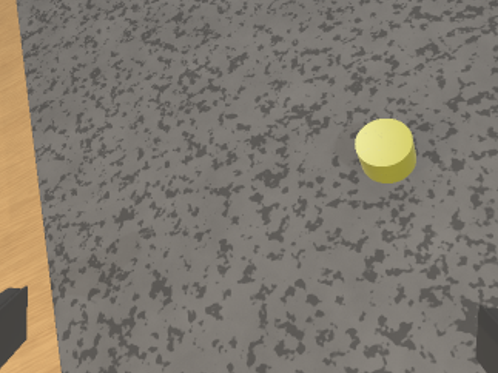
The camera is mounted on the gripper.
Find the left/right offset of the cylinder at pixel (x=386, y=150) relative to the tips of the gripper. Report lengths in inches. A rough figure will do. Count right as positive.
4
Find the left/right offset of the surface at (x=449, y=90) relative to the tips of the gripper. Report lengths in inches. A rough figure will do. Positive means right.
7
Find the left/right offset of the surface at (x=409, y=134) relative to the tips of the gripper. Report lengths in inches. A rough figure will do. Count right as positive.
5
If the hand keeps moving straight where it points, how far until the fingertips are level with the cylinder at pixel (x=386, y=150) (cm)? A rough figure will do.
33
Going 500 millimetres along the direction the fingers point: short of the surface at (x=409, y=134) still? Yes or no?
no
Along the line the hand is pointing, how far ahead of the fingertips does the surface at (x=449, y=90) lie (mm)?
379
